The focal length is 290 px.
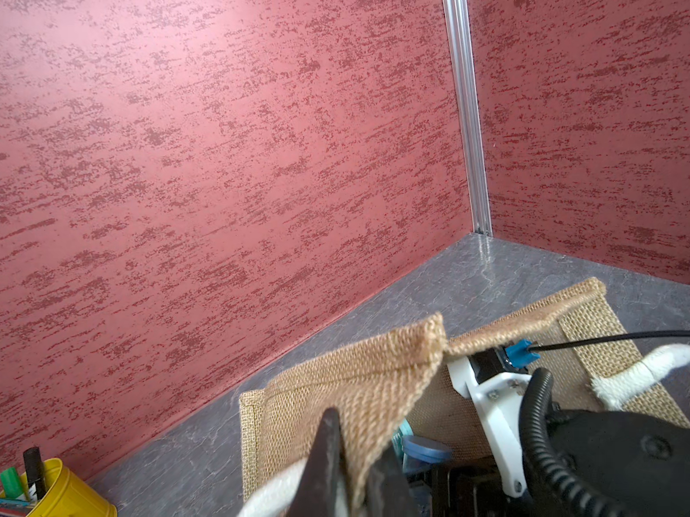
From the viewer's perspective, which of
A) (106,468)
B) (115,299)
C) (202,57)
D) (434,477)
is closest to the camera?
(434,477)

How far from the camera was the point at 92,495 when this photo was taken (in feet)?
1.352

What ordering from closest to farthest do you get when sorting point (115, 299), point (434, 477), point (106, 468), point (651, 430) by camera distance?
1. point (651, 430)
2. point (434, 477)
3. point (115, 299)
4. point (106, 468)

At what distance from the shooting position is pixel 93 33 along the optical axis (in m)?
0.392

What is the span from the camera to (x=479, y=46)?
627 millimetres

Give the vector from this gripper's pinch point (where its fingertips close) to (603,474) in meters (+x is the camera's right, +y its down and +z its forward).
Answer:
(0.087, 0.018, 0.003)

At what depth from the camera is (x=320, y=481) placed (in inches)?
2.53

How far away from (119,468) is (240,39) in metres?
0.703

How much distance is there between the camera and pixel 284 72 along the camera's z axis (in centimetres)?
50.8

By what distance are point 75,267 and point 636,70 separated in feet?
2.969

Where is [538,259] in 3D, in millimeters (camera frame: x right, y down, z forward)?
(408, 2, 605)

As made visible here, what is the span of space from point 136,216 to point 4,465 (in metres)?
0.431

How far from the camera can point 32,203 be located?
41.1cm

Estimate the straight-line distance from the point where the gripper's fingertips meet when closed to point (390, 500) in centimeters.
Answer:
3.9

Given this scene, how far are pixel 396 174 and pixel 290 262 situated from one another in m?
0.303

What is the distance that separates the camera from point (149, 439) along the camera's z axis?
0.543 meters

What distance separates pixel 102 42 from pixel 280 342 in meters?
0.540

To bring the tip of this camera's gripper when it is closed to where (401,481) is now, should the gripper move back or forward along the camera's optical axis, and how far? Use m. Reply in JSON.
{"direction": "back", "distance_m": 0.033}

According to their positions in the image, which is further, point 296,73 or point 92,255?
point 296,73

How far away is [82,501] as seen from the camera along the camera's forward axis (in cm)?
39.3

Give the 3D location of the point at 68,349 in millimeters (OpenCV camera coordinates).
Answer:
(-442, 136, 473)

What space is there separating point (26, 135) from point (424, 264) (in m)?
0.729

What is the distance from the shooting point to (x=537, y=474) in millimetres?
107

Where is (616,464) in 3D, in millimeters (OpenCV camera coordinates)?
(92, 65, 97)

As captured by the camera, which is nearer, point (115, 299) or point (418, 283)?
point (115, 299)

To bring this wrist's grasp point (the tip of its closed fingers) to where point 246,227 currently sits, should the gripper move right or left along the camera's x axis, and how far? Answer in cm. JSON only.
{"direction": "left", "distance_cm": 18.3}

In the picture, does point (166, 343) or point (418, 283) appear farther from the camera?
point (418, 283)
